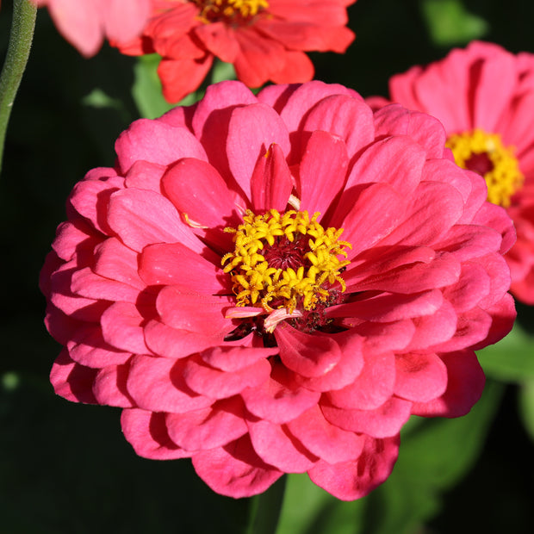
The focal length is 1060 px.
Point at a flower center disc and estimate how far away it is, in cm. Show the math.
Pixel: (285, 261)
Edge pixels: (221, 263), (349, 261)
Size in the image = √((349 - 221)² + (263 - 261)²) = 128 px
True size ≈ 2.3 cm
Distance from the camera = focal length × true size / size in the image = 1060 × 2.3 / 128 = 19.0 cm
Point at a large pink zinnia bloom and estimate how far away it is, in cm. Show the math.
Pixel: (279, 285)
Edge pixels: (48, 309), (503, 261)
Size in the image = √((503 - 48)² + (309 - 261)²) = 458 px
True size ≈ 7.8 cm
Distance from the camera = focal length × true size / size in the image = 1060 × 7.8 / 458 = 18.1 cm
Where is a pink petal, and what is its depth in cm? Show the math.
Pixel: (389, 307)
Edge pixels: (325, 313), (442, 301)
Size in the image = √((442 - 325)² + (313 - 301)²) = 118 px
True size ≈ 1.9 cm
Distance from the camera = focal length × true size / size in the image = 1060 × 1.9 / 118 = 17.1 cm
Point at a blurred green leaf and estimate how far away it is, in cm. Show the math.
Pixel: (149, 88)
Edge pixels: (145, 55), (152, 118)
Size in the image = √((152 - 145)² + (118 - 55)²) = 63 px
True size ≈ 1.5 cm
Distance from the camera = focal length × true size / size in the image = 1060 × 1.5 / 63 = 25.2 cm
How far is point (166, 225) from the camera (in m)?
0.189
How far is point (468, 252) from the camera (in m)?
0.176
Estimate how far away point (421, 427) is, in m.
0.268
